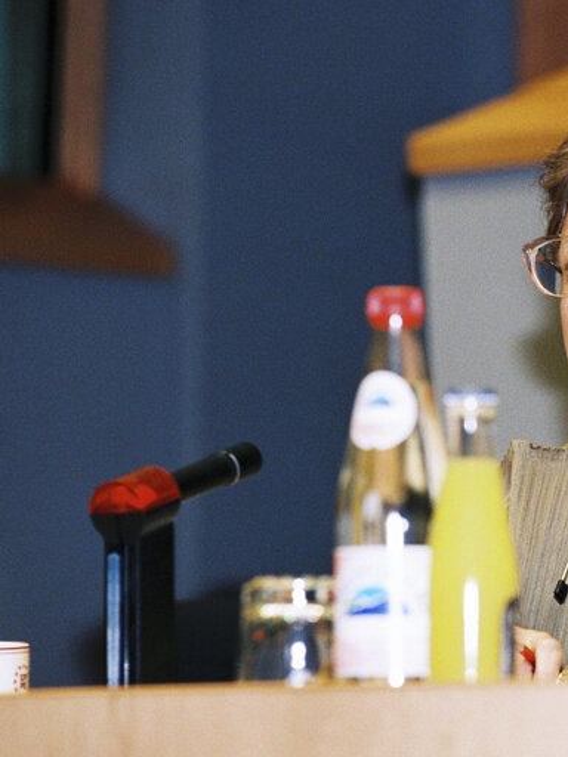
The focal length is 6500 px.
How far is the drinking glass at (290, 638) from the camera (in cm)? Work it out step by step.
Endpoints: (285, 575), (285, 685)
Real span: about 6.3 cm
Apparent span = 685 - 575 = 110 px
Distance from the camera = focal length * real span / apparent span = 6500 * 6.3 / 110 = 372.3 cm
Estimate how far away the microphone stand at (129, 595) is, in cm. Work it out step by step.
Endpoints: (135, 512), (148, 683)
Real span: about 10.2 cm
Apparent span = sqrt((148 - 135)^2 + (683 - 512)^2) = 171 px
Distance from the camera = focal length * real span / apparent span = 6500 * 10.2 / 171 = 387.7 cm
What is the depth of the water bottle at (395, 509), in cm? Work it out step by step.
Endpoints: (408, 286), (373, 683)
Real span: about 23.0 cm
Apparent span = sqrt((408 - 373)^2 + (683 - 286)^2) = 399 px
Distance from the camera = focal length * real span / apparent span = 6500 * 23.0 / 399 = 374.7 cm
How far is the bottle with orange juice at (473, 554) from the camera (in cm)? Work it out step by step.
Endpoints: (473, 390), (473, 682)
Real span: about 16.8 cm
Apparent span = 682 - 390 = 292 px
Distance from the camera = focal length * real span / apparent span = 6500 * 16.8 / 292 = 374.0 cm
